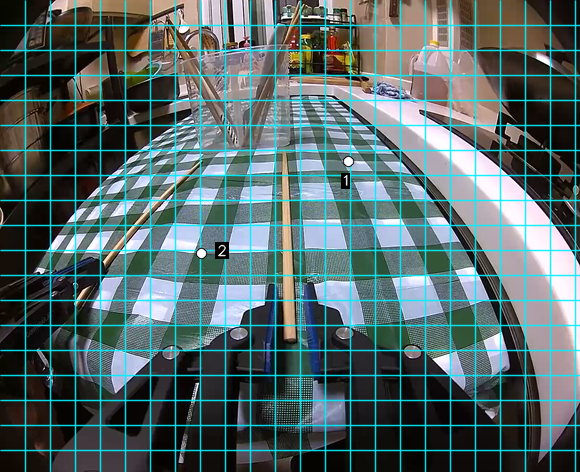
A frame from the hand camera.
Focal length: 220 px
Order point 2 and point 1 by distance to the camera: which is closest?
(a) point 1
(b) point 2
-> b
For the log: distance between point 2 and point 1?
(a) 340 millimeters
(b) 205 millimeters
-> b
